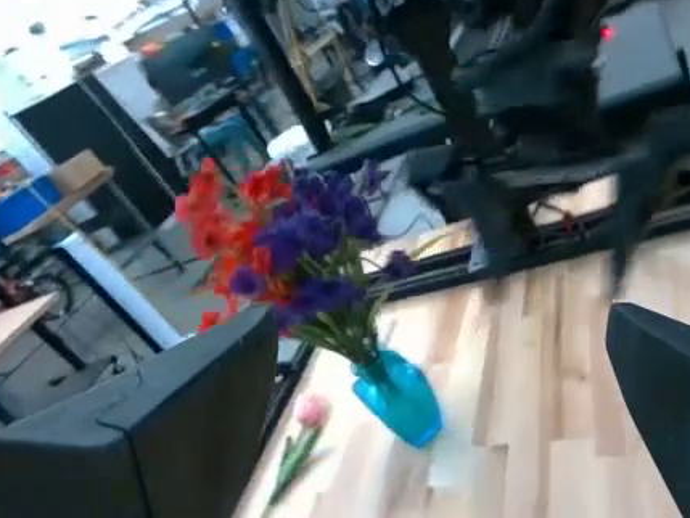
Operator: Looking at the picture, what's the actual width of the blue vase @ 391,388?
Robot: 6.7 cm wide.
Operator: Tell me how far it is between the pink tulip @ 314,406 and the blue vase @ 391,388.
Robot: Straight line: 19.8 cm.
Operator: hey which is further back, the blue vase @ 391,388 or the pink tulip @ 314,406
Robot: The pink tulip, it's more distant.
